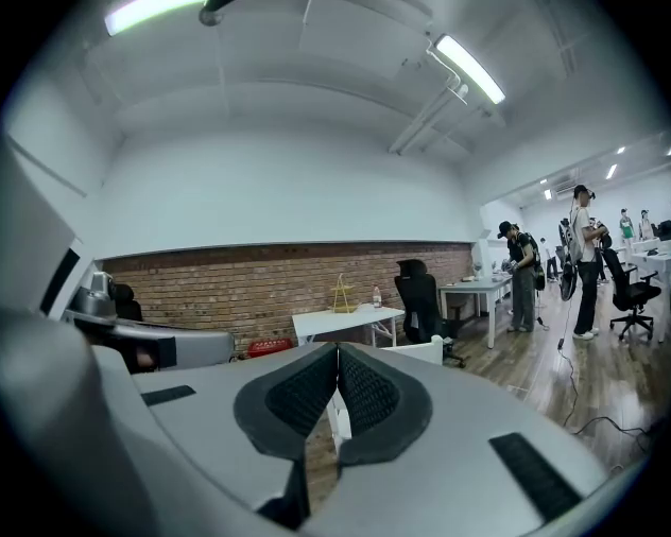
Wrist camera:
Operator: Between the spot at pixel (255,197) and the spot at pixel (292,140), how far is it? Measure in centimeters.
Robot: 85
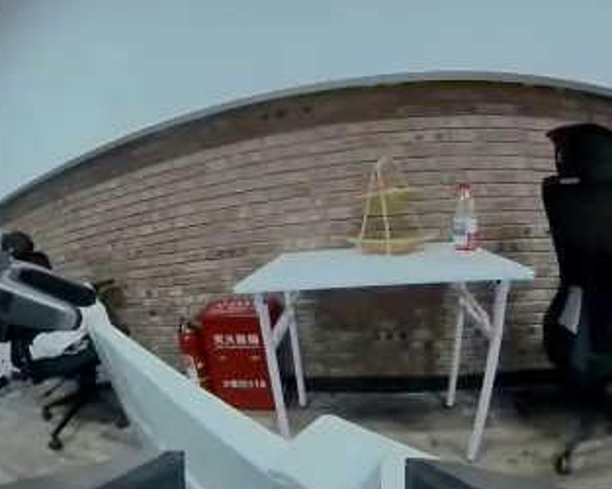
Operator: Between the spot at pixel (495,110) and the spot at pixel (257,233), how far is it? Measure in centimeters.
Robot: 118
